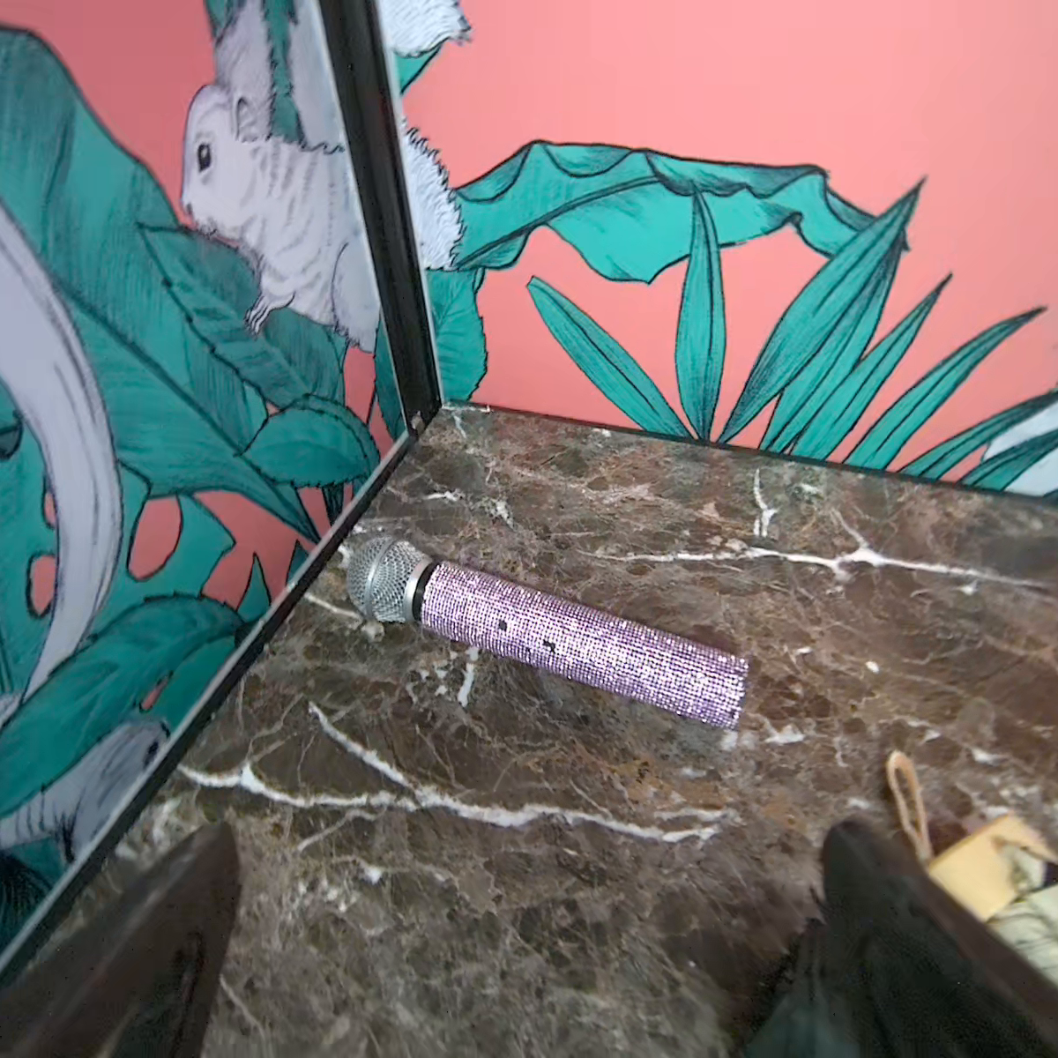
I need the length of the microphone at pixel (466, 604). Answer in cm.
about 23.2 centimeters
